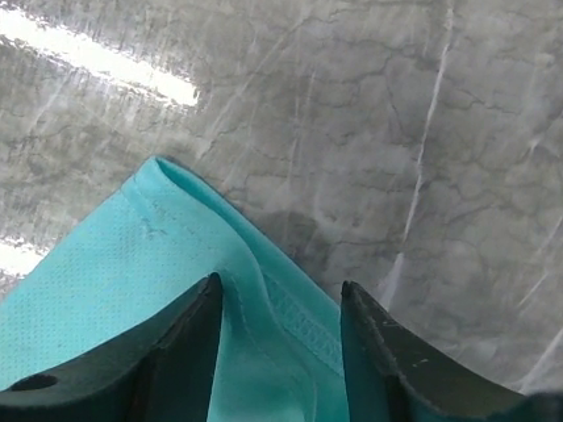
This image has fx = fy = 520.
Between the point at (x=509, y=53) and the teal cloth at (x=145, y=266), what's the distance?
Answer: About 0.122 m.
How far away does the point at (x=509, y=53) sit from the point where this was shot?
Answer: About 0.147 m.
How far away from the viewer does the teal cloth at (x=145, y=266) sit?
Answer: About 0.150 m.
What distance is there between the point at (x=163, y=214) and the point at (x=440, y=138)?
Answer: About 0.083 m.
